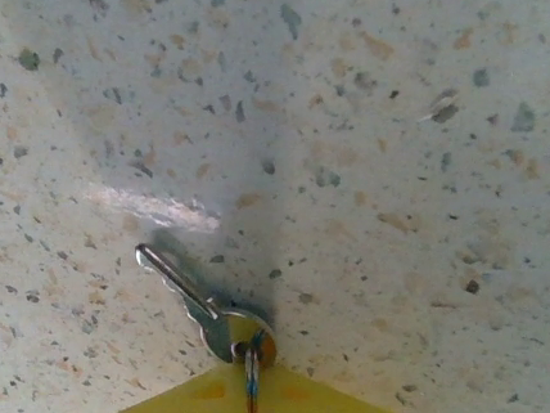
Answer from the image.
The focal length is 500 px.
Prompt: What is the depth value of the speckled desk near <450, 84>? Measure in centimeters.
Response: Roughly 6.6 cm.

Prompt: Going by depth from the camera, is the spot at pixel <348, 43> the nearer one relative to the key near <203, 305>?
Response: Yep

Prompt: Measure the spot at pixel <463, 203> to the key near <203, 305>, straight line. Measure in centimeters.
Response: Roughly 4.5 cm.

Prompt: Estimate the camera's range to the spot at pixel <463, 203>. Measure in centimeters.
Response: Its depth is about 7.2 cm.

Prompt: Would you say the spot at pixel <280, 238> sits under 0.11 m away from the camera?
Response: Yep

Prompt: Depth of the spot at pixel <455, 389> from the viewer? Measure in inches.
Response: It's 3.3 in away.

